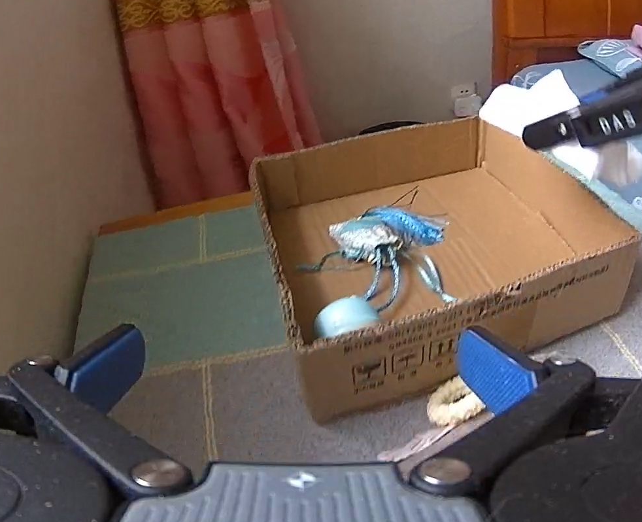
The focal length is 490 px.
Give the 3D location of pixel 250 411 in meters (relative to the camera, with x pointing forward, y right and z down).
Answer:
(0.316, -0.046, 0.102)

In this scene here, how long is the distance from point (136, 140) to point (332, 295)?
59.7 cm

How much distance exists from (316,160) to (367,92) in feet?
3.044

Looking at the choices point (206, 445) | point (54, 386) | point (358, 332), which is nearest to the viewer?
point (54, 386)

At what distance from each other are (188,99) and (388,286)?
605 mm

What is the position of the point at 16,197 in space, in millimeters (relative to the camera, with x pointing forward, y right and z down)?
(329, -240, -46)

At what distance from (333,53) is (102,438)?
1.285 metres

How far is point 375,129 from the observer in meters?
1.341

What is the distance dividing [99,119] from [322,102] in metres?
0.796

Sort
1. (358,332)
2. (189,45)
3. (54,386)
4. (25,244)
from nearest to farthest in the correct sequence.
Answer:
(54,386) → (358,332) → (25,244) → (189,45)

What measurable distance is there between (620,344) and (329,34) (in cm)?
110.9

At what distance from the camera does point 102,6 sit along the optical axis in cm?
64.3

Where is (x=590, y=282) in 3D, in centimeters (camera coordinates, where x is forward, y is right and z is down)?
(29.3, 18.1, 1.8)

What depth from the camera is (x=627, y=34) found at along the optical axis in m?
1.128

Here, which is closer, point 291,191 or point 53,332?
point 53,332

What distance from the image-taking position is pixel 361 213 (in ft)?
1.522

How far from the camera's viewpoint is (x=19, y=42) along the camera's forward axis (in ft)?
1.144

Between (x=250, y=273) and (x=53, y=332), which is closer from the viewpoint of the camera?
(x=53, y=332)

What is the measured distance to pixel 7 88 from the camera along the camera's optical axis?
0.325 m

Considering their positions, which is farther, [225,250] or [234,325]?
[225,250]

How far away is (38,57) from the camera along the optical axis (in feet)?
1.280

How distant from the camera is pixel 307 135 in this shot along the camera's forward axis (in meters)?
1.079

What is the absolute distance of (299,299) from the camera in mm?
370
